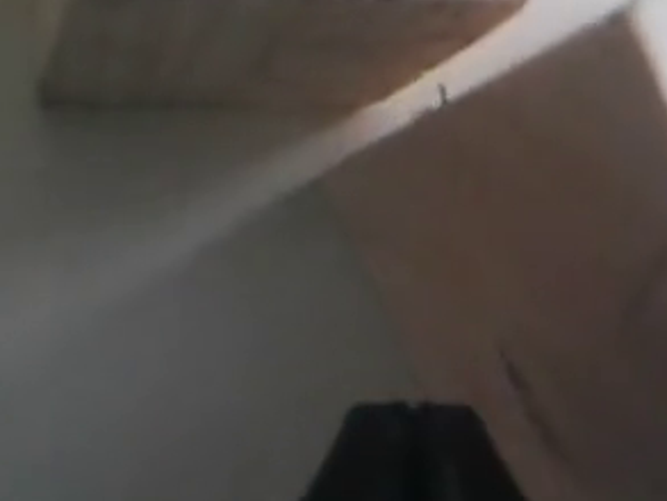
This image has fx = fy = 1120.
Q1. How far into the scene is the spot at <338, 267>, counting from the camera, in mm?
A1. 164 mm

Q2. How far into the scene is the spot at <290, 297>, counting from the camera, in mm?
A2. 161 mm

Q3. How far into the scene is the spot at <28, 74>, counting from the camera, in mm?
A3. 152 mm

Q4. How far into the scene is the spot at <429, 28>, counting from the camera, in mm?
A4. 130 mm

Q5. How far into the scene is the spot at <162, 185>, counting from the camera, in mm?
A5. 157 mm

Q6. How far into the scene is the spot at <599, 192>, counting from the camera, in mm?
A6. 106 mm

